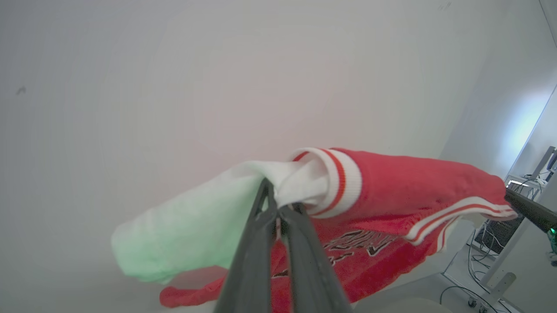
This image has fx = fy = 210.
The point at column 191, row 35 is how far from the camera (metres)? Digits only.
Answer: 0.231
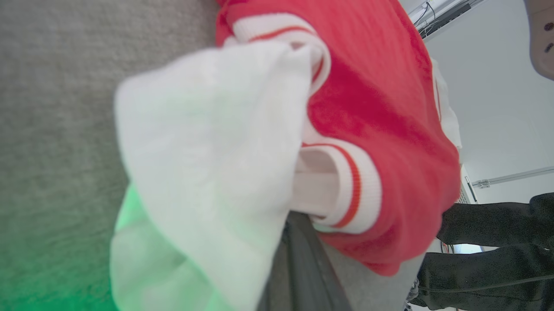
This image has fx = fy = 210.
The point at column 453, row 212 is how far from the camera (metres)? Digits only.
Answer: 0.919
